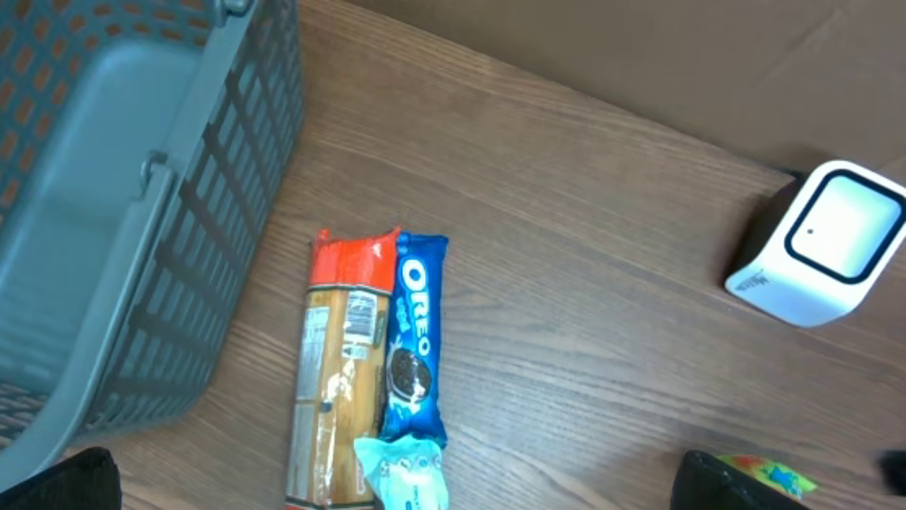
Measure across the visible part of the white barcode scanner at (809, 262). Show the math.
Actual size ~ 14.4 cm
Endpoints: (779, 319), (862, 166)
Size in pixels = sqrt((862 - 779)**2 + (319 - 166)**2) = 174 px
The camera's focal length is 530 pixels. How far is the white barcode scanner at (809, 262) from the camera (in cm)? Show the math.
Depth = focal length * actual size / size in pixels = 530 * 14.4 / 174 = 43.9 cm
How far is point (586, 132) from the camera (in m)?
0.554
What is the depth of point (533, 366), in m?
0.491
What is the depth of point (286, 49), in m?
0.380
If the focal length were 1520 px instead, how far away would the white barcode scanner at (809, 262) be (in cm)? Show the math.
Depth = focal length * actual size / size in pixels = 1520 * 14.4 / 174 = 125.8 cm
